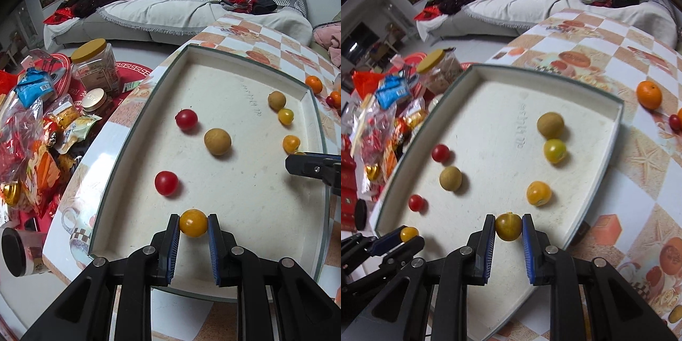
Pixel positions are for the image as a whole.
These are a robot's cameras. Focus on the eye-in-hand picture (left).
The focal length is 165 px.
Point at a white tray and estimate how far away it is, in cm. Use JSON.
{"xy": [246, 74], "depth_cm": 21.5}
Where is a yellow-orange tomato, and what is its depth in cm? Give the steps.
Location: (193, 226)
Edges: (193, 208), (193, 237)
Size in the image = 237 - 208 = 29 px
Actual size ~ 2.1 cm
Depth = focal length * actual size / size in the image = 165 * 2.1 / 29 = 11.9 cm
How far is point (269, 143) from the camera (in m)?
0.179
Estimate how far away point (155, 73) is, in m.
0.212
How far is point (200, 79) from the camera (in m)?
0.206
